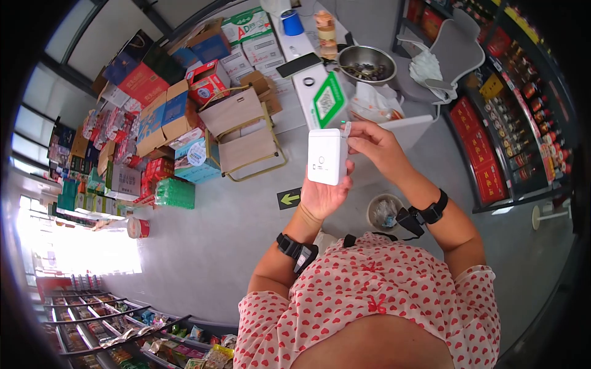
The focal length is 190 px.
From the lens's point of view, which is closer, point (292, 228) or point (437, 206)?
point (437, 206)

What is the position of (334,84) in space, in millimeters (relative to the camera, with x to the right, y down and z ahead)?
(83, -245, 376)

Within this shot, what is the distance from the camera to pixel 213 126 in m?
1.24

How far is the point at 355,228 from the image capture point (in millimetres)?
1193

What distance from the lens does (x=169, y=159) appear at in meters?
1.30

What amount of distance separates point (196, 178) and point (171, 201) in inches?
11.49

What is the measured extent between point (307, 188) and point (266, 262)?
182 mm

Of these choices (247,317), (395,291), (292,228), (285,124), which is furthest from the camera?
(285,124)

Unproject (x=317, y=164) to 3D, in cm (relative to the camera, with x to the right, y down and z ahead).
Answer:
(3.4, -4.9, 34.0)

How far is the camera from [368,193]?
1349 millimetres

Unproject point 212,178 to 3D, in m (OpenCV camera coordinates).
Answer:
(-0.710, -0.111, 1.453)

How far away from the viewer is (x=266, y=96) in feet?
4.00

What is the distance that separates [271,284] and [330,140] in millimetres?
303

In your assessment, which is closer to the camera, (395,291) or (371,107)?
(395,291)

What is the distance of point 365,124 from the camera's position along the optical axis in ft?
0.94

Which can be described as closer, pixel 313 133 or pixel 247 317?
pixel 247 317

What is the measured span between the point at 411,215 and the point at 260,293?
0.32 m

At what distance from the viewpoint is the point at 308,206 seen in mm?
386

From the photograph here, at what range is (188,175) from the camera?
133.6cm

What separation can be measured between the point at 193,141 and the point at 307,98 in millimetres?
1094

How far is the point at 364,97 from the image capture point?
562 mm

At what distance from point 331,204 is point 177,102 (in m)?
1.18

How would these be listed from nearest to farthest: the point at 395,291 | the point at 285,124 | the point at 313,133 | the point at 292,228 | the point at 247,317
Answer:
1. the point at 395,291
2. the point at 247,317
3. the point at 313,133
4. the point at 292,228
5. the point at 285,124
